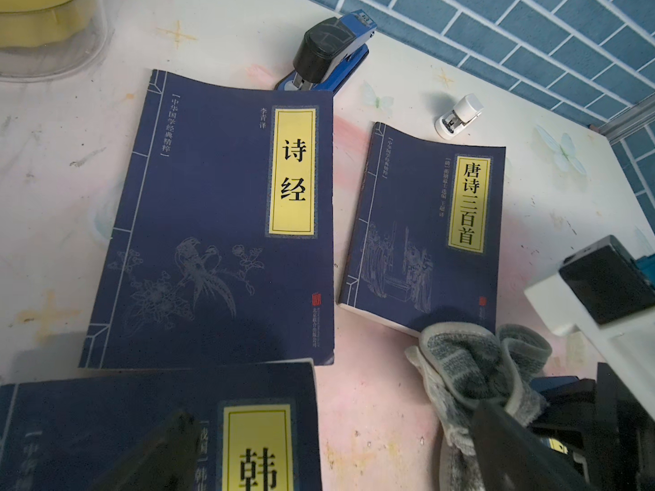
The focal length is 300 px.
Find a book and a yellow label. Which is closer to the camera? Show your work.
Book: pixel (422, 268), depth ≈ 25.5 cm
Yellow label: pixel (256, 429), depth ≈ 12.4 cm
Depths: 12.4 < 25.5
Closer: yellow label
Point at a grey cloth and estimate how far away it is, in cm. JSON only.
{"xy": [473, 365], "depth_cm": 20.8}
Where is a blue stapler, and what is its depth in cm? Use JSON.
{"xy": [332, 53], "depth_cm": 22.4}
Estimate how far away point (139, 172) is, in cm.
18.4
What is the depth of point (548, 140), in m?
0.47
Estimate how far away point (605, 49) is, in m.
0.47
